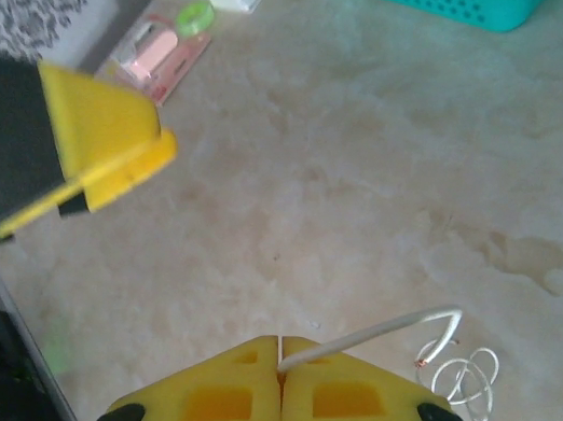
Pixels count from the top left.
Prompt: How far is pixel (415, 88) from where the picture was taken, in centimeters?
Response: The range from the camera to pixel (415, 88) is 30.8 centimeters.

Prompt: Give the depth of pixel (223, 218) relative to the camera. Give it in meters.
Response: Pixel (223, 218) appears at a camera distance of 0.343 meters.

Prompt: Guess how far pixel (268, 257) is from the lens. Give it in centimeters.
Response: Along the camera's viewing axis, pixel (268, 257) is 31.0 centimeters out.

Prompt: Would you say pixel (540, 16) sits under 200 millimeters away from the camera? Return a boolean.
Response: False

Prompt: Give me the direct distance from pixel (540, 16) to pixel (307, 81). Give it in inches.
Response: The distance from pixel (540, 16) to pixel (307, 81) is 6.8 inches.

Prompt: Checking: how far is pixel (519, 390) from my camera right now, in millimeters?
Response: Along the camera's viewing axis, pixel (519, 390) is 214 millimeters out.

